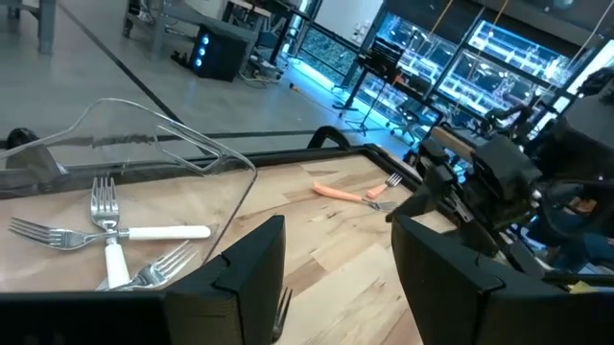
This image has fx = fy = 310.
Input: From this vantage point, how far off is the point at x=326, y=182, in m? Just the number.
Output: 0.607
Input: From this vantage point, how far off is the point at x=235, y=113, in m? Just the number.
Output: 2.605
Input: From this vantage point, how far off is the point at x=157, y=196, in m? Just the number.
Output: 0.370
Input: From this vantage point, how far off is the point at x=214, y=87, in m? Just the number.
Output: 2.902
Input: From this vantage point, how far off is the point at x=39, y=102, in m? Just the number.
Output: 1.642
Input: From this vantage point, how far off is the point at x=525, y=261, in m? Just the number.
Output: 0.294
